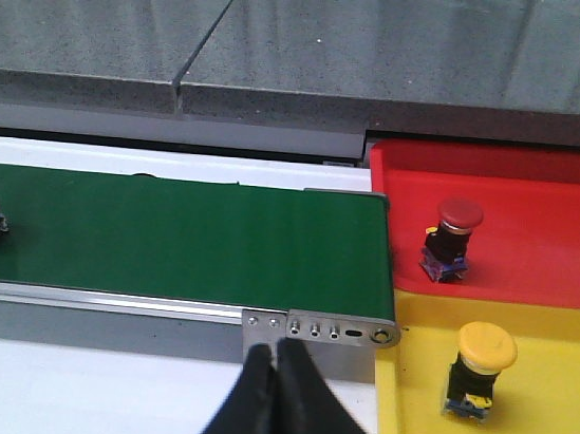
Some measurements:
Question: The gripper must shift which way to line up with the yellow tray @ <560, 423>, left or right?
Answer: Right

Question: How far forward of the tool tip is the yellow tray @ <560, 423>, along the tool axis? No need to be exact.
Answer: Approximately 8 inches

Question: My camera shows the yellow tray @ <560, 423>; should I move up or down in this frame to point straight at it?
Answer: Down

